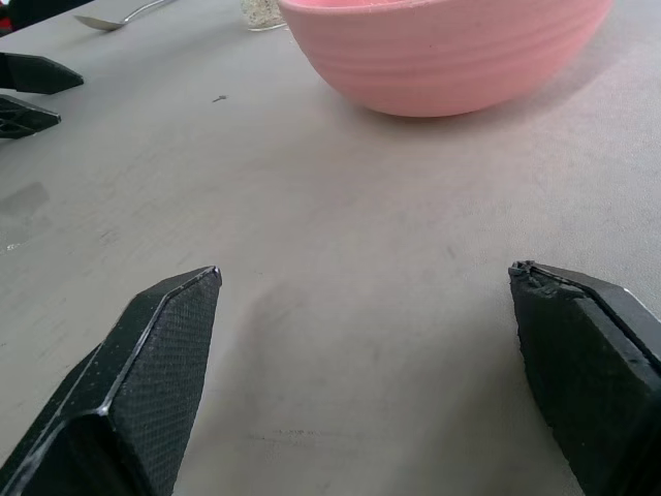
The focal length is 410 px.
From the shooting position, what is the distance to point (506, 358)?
0.094 meters

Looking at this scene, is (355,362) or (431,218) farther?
(431,218)

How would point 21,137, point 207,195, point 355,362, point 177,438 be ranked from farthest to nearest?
point 21,137 > point 207,195 > point 355,362 > point 177,438

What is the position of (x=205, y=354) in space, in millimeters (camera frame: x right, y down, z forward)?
(-26, 24, 89)

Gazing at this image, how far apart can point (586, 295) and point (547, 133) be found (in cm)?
9.4

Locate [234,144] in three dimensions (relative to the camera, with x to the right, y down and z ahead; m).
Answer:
(-0.044, -0.051, 0.200)

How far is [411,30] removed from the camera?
0.122 meters

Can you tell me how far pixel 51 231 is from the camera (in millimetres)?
186

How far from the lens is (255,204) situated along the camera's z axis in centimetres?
16.1

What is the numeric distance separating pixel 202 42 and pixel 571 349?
34.4 cm

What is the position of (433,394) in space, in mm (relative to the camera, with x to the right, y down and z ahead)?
(25, 34, 93)

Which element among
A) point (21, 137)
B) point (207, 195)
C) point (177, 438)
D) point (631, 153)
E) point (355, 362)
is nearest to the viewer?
point (177, 438)

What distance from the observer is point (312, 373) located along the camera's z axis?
0.104 metres

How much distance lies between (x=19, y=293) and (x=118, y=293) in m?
0.050

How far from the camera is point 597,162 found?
12.9 centimetres

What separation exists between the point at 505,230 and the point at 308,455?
8.2 cm

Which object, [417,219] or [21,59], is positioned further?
[21,59]

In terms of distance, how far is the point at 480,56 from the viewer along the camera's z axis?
0.128 meters

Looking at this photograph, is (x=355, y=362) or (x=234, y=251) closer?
(x=355, y=362)

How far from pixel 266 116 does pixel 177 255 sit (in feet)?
0.316

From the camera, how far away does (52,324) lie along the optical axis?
0.463 ft

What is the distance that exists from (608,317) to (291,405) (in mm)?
70

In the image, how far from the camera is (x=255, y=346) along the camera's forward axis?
0.114 m
